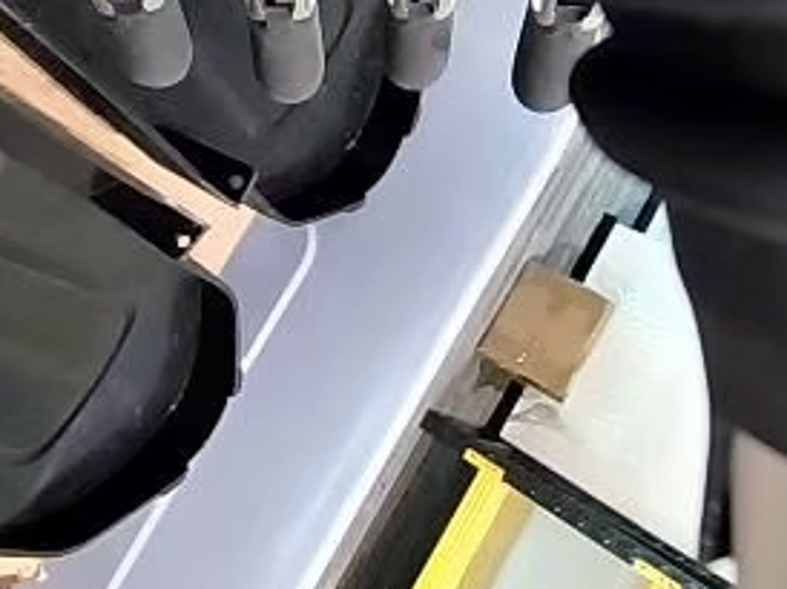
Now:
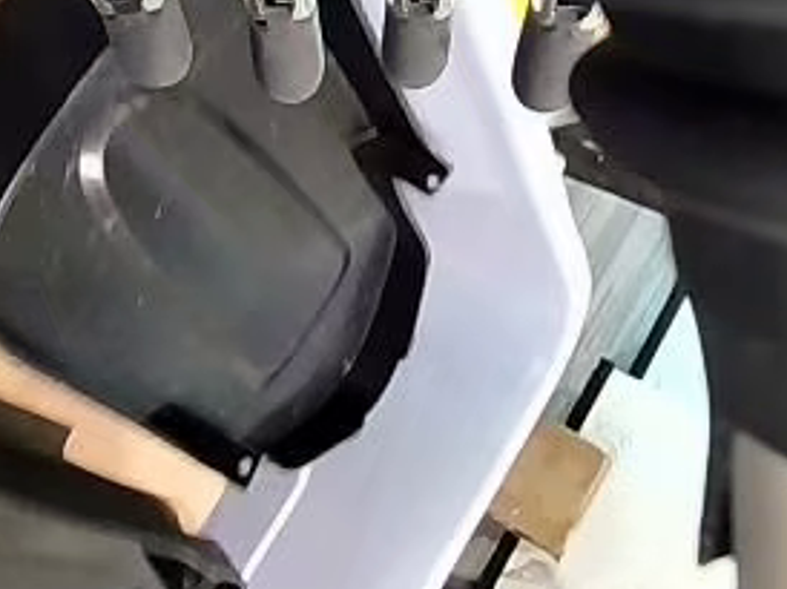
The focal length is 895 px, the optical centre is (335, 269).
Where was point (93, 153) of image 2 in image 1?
out of view
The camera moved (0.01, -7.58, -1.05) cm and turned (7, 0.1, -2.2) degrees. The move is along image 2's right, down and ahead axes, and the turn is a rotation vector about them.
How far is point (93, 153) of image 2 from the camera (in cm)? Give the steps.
Same point in image 1: out of view, so can't triangulate
Estimated depth: about 29.9 cm
